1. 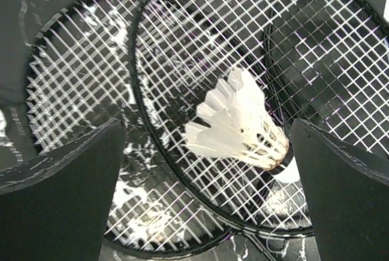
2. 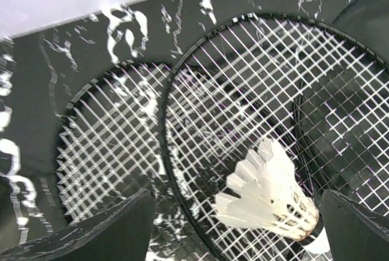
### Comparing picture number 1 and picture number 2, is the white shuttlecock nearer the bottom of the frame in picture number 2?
Yes.

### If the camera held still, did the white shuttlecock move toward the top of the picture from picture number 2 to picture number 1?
Yes.

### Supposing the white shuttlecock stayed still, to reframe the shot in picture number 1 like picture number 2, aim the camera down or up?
Up.

